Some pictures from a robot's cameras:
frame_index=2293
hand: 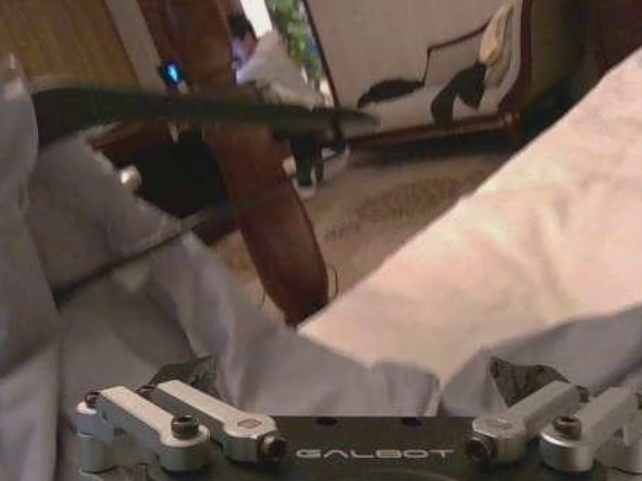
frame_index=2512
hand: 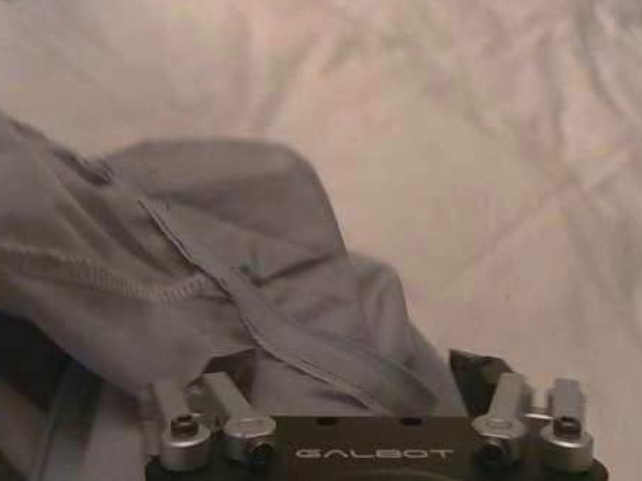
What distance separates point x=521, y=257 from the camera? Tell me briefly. Looking through the camera, point x=521, y=257 is about 37.3cm away.
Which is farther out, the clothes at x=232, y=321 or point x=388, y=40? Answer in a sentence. Of the clothes at x=232, y=321 and point x=388, y=40, the more distant from the viewpoint is point x=388, y=40.
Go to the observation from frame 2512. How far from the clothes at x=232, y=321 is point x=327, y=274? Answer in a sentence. The distance of point x=327, y=274 from the clothes at x=232, y=321 is about 5.9cm.
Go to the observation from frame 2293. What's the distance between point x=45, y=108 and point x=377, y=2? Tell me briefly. As the crow flies, point x=45, y=108 to point x=377, y=2 is 397.3cm.
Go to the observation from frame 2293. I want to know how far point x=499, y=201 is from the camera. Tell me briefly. The picture puts point x=499, y=201 at a depth of 70.3cm.
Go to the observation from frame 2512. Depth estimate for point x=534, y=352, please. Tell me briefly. The z-distance from the camera to point x=534, y=352 is 32.8cm.
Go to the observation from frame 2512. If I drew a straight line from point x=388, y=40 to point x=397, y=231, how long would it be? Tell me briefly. The estimated distance from point x=397, y=231 to point x=388, y=40 is 29.2cm.
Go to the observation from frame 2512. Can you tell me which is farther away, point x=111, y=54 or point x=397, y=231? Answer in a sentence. Of point x=111, y=54 and point x=397, y=231, the more remote from the camera is point x=111, y=54.
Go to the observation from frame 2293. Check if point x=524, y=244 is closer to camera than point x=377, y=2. Yes
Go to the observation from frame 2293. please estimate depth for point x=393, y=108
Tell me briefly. The depth of point x=393, y=108 is 346.4cm.
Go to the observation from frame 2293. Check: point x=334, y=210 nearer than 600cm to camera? Yes
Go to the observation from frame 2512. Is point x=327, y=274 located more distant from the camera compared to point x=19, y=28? No
